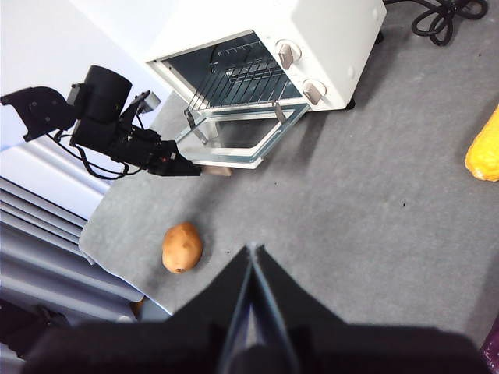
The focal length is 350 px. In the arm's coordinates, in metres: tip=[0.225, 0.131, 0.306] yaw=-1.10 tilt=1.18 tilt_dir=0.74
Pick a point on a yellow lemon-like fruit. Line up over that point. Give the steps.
Yellow lemon-like fruit: at (483, 147)
Spot straight below the gripper: below the image
Offset right in the image ≈ 0.131 m
Offset up in the image ≈ 0.206 m
Image right, in the arm's axes = (cos(yaw), sin(yaw)) = (cos(-1.10), sin(-1.10)) = (0.454, -0.891)
Image up, in the arm's axes = (-sin(yaw), cos(yaw)) = (0.891, 0.454)
Move = offset right * image right + offset up * image up = 0.131 * (0.454, -0.891) + 0.206 * (0.891, 0.454) = (0.243, -0.023) m
New position = tip + move = (0.225, 0.131) + (0.243, -0.023) = (0.468, 0.108) m
Distance to move = sqrt(0.243^2 + (-0.023)^2) = 0.244 m
Lined up before moving (within 0.02 m)? 0.244 >= 0.02, so no
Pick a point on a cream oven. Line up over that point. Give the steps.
Cream oven: at (313, 30)
Spot straight below the gripper: below the image
Offset right in the image ≈ 0.015 m
Offset up in the image ≈ 0.386 m
Image right, in the arm's axes = (cos(yaw), sin(yaw)) = (cos(-1.10), sin(-1.10)) = (0.454, -0.891)
Image up, in the arm's axes = (-sin(yaw), cos(yaw)) = (0.891, 0.454)
Move = offset right * image right + offset up * image up = 0.015 * (0.454, -0.891) + 0.386 * (0.891, 0.454) = (0.351, 0.162) m
New position = tip + move = (0.225, 0.131) + (0.351, 0.162) = (0.576, 0.293) m
Distance to move = sqrt(0.351^2 + 0.162^2) = 0.387 m
Lined up before moving (within 0.02 m)? 0.387 >= 0.02, so no
